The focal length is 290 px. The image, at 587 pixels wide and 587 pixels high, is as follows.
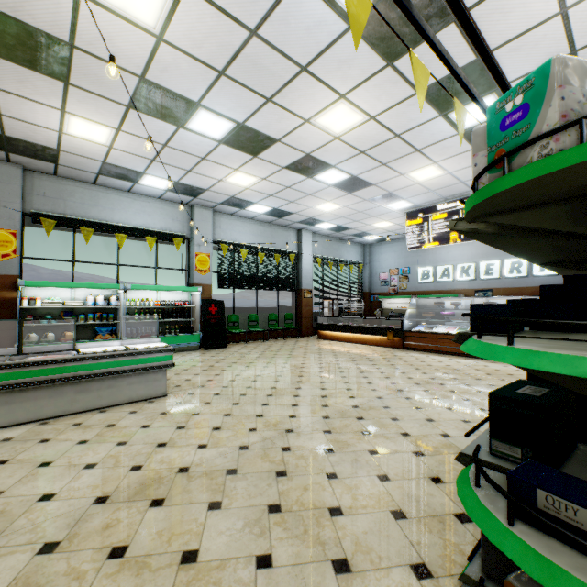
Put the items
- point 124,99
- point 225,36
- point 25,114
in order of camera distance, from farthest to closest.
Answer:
point 25,114
point 124,99
point 225,36

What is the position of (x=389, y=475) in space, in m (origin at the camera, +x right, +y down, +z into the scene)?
(0.83, 1.58, 2.55)

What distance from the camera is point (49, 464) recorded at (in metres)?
2.74

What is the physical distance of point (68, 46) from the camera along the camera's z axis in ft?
13.1

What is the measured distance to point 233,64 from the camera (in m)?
4.30

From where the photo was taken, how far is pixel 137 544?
1.82 metres

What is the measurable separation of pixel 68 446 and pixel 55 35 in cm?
509

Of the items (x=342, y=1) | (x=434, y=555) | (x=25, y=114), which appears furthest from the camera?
(x=25, y=114)

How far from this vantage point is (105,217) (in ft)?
28.7

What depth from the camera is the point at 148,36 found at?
3848 millimetres

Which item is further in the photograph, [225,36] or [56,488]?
[225,36]

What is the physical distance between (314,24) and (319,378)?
5577 millimetres

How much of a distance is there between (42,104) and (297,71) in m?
4.51

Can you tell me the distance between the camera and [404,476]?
100.0 inches

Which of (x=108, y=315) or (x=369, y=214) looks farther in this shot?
(x=369, y=214)

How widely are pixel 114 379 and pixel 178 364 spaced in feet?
10.1

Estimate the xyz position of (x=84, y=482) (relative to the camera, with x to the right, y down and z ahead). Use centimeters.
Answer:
(-174, 158, 245)

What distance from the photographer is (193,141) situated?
6336 millimetres

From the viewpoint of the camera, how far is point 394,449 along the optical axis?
118 inches

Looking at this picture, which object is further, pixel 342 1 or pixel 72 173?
pixel 72 173

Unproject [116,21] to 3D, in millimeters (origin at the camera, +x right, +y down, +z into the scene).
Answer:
(-2206, -3381, 3648)

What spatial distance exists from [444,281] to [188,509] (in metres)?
14.3

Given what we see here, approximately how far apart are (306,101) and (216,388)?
207 inches
